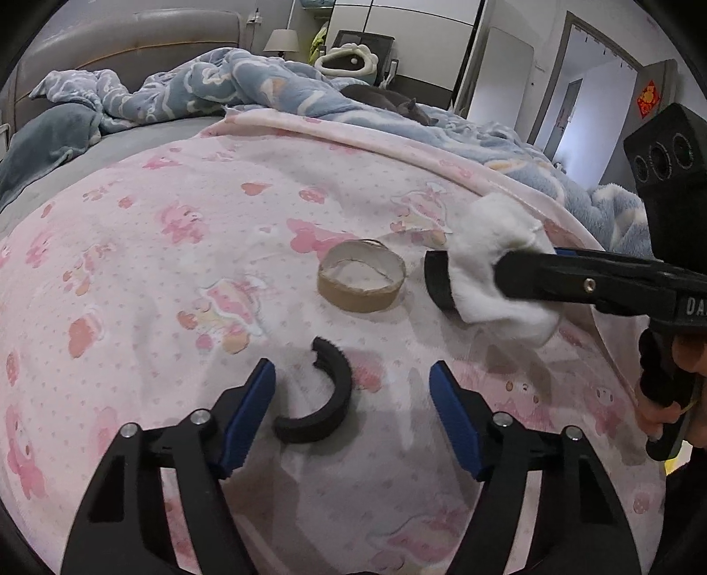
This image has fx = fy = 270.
Distance of point x=432, y=212 relative to the pink blanket located at x=177, y=265?
7.7 inches
Has point x=213, y=388 got more than 3 inches of space between it and the camera?
yes
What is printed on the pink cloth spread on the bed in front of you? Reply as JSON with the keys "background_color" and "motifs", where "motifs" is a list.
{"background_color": "pale pink", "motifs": ["cartoon characters", "hearts", "small dots"]}
What's the depth of the black curved scrap located at x=340, y=391 in this frame?
4.2 inches
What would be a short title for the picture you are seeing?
Two grippers tidying a bed
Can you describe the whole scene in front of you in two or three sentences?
I'm looking across a bed covered with a pink printed cloth, with a curved black piece and a tan ring lying on it. On the right, a hand is holding another black gripper, which has a bunched white cloth at its jaws. Behind are a rumpled blue cover, a grey headboard, a chair, a white cabinet and an open doorway.
How far off is the pink blanket located at x=177, y=265 from whoever took this picture?
6.1 inches
